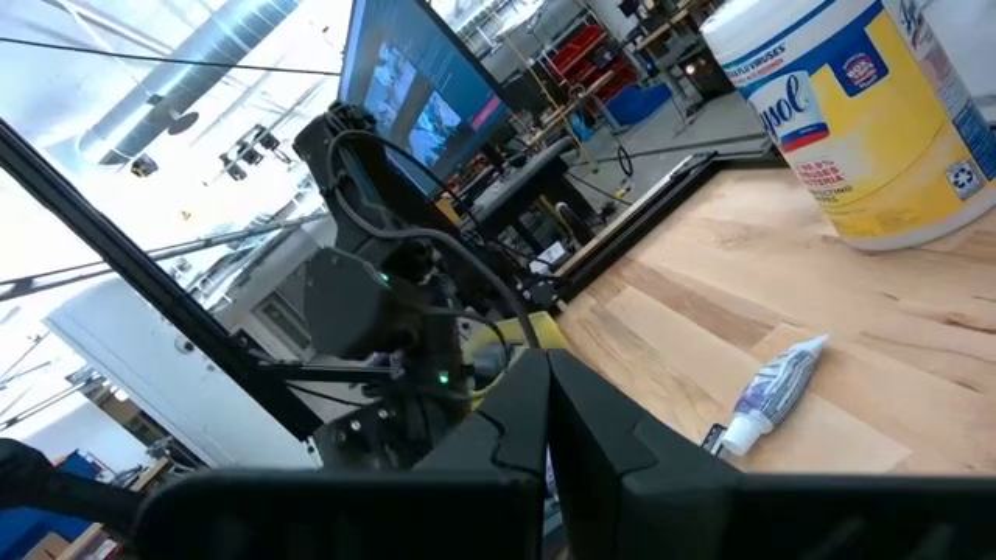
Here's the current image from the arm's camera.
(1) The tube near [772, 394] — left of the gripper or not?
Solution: Nope
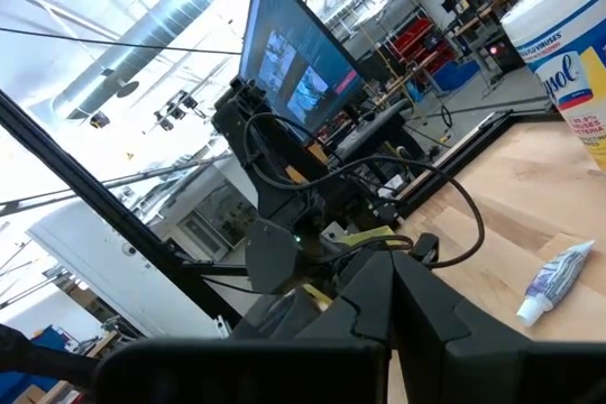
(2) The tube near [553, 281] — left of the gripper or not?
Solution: Nope
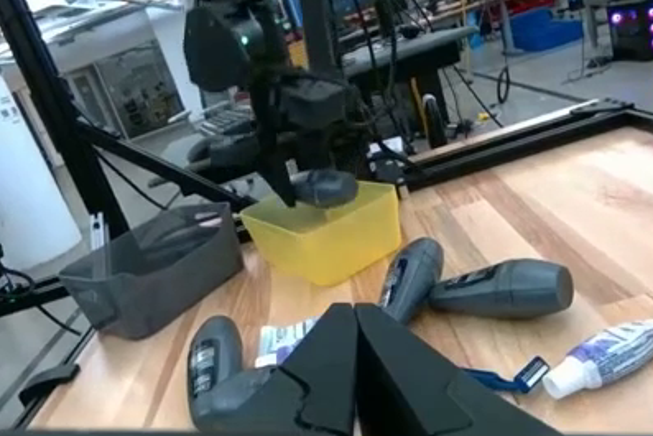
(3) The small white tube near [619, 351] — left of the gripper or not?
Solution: Nope
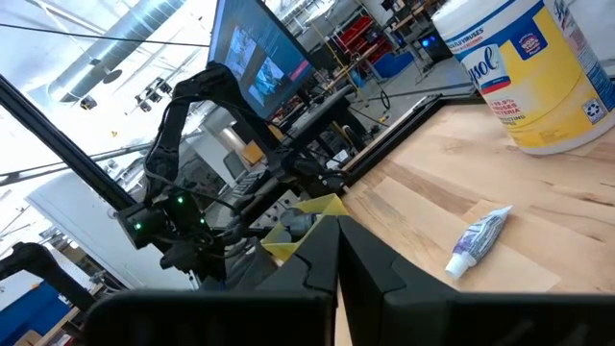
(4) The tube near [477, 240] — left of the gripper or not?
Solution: Nope
